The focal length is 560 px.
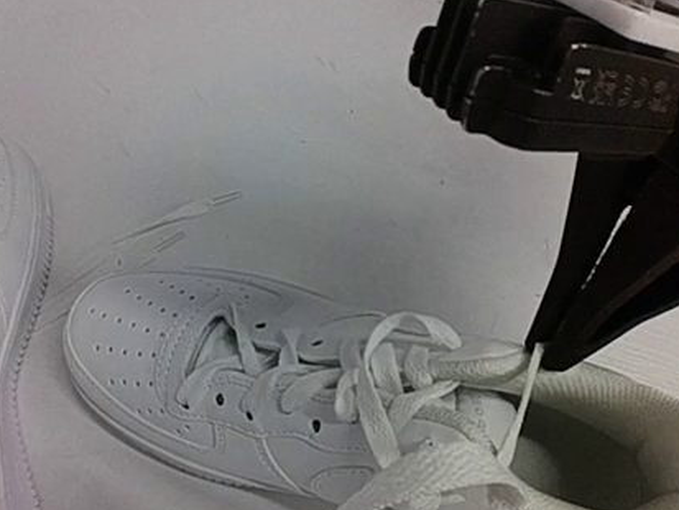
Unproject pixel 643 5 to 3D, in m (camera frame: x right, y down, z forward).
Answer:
(0.054, -0.044, 0.083)

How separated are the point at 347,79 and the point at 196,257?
0.549 feet

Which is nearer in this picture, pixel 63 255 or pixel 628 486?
pixel 628 486

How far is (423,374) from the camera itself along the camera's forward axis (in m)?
0.170

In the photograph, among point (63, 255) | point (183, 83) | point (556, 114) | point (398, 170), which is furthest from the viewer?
point (183, 83)

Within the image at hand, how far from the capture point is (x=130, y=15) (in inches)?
16.25

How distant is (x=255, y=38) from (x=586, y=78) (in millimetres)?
357

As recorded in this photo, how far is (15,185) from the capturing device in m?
0.271

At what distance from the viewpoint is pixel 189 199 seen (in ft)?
1.064

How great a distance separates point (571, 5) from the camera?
0.082 m

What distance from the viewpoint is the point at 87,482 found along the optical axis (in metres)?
0.241

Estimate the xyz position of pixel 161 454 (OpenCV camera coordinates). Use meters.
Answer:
(-0.078, 0.088, 0.228)

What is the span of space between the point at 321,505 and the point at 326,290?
11.3cm

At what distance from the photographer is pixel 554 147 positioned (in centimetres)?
9.1

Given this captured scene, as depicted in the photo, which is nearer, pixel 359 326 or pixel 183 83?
pixel 359 326

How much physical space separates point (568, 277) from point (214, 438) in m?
0.138

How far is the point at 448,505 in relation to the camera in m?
0.165

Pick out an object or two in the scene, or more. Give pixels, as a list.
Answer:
- flat lace strand (492,479)
